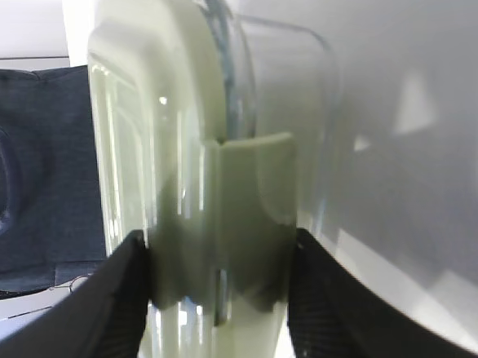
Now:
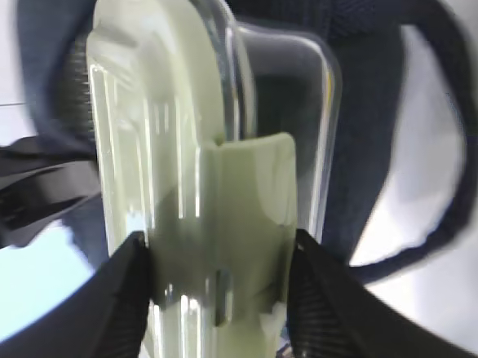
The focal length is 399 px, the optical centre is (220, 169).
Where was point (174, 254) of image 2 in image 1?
moved
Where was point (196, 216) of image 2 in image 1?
moved
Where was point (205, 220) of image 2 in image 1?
moved
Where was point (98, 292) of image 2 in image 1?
on the gripper
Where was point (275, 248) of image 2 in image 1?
moved
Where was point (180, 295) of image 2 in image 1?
moved
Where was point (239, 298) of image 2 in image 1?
moved
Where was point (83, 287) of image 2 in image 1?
on the gripper
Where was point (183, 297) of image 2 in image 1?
moved
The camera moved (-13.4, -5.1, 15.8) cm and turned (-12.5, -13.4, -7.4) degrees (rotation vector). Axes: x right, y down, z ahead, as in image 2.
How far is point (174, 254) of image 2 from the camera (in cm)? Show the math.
In image 1: it moved, so can't triangulate
Depth ≈ 10.0 cm
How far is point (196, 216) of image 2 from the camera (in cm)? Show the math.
In image 1: it moved, so can't triangulate
Depth ≈ 9.2 cm
